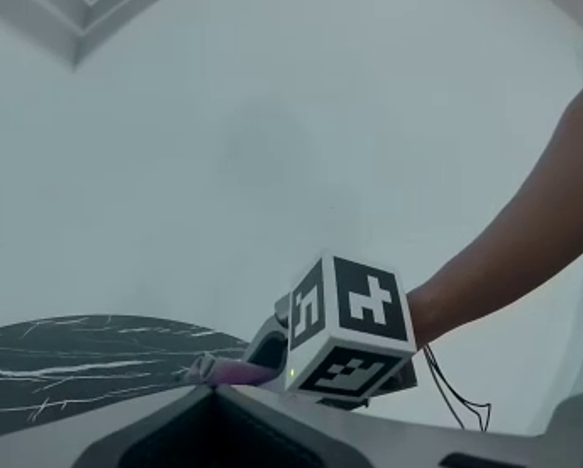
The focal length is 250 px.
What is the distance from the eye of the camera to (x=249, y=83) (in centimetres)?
80.6

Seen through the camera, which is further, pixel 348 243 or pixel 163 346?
pixel 348 243

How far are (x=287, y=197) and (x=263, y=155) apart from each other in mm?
157

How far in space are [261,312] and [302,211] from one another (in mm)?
363

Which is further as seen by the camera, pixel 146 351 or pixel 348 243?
pixel 348 243

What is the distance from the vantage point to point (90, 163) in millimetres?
744

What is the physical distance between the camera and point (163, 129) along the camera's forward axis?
0.779 metres

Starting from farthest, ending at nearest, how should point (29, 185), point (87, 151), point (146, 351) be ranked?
point (87, 151)
point (29, 185)
point (146, 351)

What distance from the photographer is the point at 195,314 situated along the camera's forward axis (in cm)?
80.8

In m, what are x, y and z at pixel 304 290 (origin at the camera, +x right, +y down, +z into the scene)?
(0.010, 0.043, 0.195)

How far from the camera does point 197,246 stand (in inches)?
31.76

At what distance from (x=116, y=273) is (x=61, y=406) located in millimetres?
641

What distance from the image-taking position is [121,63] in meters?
0.747

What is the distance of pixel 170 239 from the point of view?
2.607ft

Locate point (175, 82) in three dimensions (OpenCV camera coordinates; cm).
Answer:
(-37.1, -54.8, 77.7)

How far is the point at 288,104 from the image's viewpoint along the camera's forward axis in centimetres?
82.3

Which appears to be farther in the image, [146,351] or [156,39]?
[156,39]

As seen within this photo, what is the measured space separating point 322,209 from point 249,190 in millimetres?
241

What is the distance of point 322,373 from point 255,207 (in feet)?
2.316

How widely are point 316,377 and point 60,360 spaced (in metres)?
0.478

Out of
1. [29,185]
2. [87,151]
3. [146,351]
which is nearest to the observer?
[146,351]

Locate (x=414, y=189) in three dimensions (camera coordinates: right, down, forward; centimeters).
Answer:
(41.6, -15.3, 87.9)

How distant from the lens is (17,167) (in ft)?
1.687
